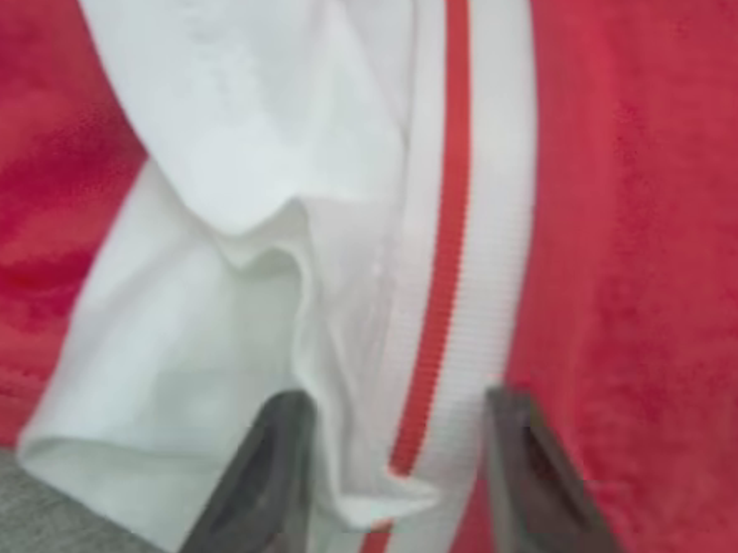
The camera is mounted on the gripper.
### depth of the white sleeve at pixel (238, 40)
I'd estimate 11.7 cm.

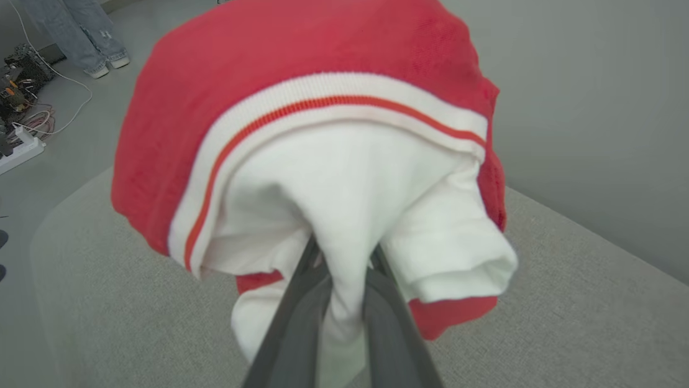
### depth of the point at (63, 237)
I'd estimate 39.8 cm.

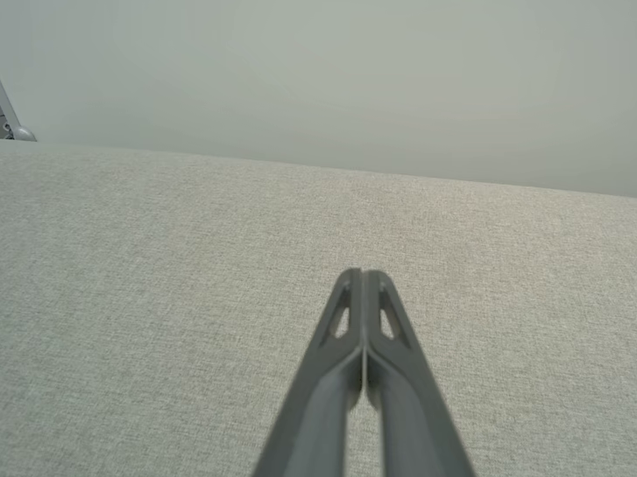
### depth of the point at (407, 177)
I'd estimate 45.6 cm.

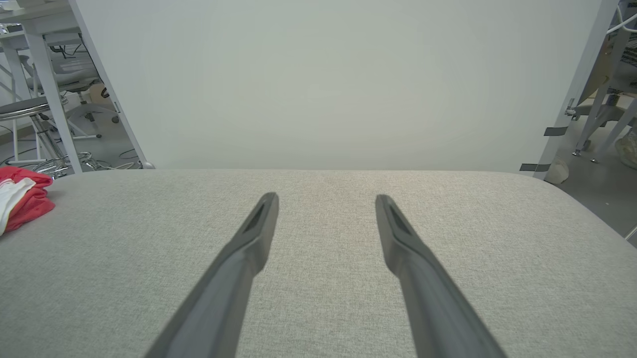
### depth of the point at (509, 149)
I'd estimate 57.1 cm.

